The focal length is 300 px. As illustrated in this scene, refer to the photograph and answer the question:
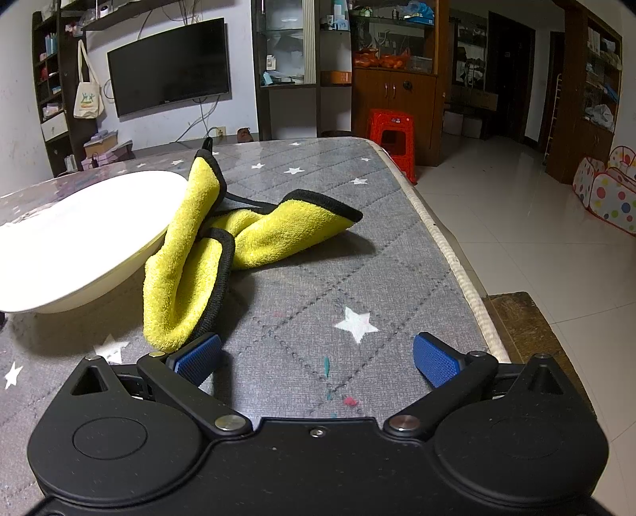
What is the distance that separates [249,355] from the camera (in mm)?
153

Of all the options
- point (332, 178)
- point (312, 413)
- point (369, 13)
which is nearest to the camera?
point (312, 413)

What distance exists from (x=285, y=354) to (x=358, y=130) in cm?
214.6

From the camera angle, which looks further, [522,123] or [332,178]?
[522,123]

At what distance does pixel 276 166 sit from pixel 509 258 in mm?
1381

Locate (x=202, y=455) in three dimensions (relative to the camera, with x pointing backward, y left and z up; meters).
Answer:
(-0.045, 0.022, -0.037)

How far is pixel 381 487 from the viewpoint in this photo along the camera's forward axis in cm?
3.9

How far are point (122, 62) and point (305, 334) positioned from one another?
2692mm

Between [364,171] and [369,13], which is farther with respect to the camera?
[369,13]

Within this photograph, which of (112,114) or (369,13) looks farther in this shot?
(112,114)

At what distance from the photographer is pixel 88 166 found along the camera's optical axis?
5.814ft

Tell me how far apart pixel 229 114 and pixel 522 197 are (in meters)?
2.42

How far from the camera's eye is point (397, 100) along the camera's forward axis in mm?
1955

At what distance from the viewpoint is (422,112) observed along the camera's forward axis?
6.616 feet

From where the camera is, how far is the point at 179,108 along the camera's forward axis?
196.4 centimetres

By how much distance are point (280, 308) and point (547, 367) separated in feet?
0.49

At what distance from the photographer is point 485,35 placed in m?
2.76

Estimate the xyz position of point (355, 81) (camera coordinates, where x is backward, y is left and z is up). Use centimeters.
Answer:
(-185.6, -27.0, 131.4)

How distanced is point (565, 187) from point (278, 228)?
11.445 ft

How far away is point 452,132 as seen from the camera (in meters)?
3.21

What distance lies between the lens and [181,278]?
0.17m

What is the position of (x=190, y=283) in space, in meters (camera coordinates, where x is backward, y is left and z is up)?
(-0.167, 0.076, -0.012)

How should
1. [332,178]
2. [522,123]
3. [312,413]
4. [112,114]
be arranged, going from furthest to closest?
[522,123]
[112,114]
[332,178]
[312,413]
